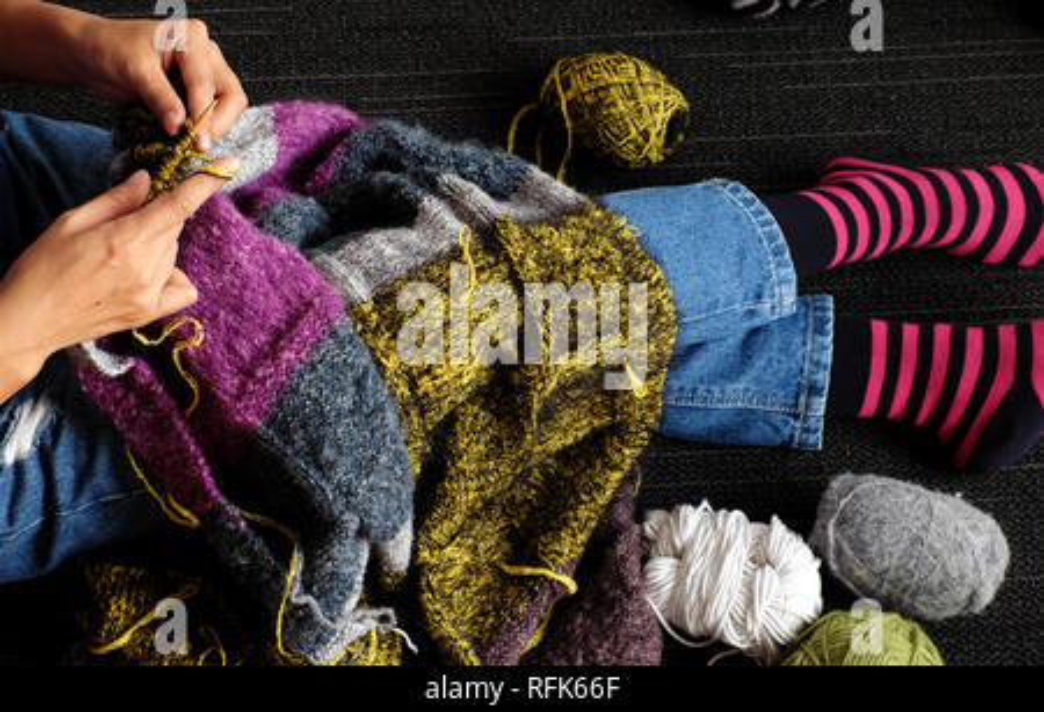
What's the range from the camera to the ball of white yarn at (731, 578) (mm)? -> approx. 964 mm
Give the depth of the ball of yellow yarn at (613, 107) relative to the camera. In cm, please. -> approx. 107.4 cm
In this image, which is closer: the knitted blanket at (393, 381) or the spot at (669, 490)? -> the knitted blanket at (393, 381)
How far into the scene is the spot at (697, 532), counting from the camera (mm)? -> approx. 987 mm
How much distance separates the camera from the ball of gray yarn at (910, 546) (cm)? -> approx. 96.1 cm
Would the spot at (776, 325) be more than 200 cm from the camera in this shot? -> no
